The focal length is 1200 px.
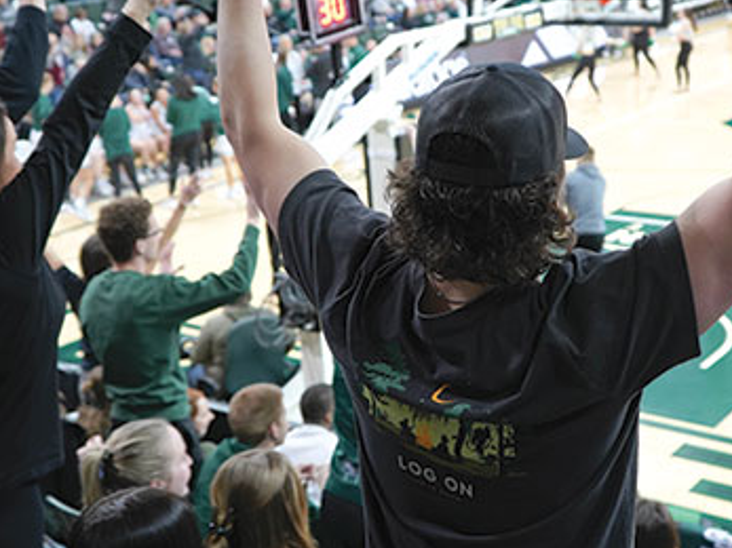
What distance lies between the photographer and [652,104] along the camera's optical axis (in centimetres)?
1775

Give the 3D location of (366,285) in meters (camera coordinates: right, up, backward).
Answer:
(0.00, -0.01, -1.51)

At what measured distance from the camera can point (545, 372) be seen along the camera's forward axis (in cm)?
131

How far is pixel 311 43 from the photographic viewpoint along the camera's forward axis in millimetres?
6928

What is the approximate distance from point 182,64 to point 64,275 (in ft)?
38.1

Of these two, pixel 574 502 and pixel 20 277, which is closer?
pixel 574 502

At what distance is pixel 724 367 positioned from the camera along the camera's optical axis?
831 cm

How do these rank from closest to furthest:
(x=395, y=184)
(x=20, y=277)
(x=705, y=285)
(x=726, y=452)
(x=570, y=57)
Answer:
(x=705, y=285) < (x=395, y=184) < (x=20, y=277) < (x=726, y=452) < (x=570, y=57)

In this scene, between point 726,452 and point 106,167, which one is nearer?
point 726,452

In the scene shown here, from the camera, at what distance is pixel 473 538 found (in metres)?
1.42

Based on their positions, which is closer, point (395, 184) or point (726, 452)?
point (395, 184)

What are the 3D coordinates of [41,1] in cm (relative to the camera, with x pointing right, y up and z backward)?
(-80, 67, -295)

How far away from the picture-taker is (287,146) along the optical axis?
1.69m

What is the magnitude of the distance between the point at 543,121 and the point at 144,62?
53.1 ft

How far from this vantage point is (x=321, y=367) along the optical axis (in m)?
7.18

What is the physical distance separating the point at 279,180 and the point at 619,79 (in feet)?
63.4

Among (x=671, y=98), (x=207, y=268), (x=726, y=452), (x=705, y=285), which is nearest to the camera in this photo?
(x=705, y=285)

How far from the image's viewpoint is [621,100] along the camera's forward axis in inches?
721

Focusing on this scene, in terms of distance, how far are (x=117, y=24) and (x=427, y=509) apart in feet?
5.24

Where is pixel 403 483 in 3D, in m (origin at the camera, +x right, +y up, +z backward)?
(0.05, -0.26, -1.49)

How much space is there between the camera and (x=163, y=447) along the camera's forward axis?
12.0 feet

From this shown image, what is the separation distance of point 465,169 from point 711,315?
0.32 m

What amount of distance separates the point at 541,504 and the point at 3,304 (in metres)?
1.58
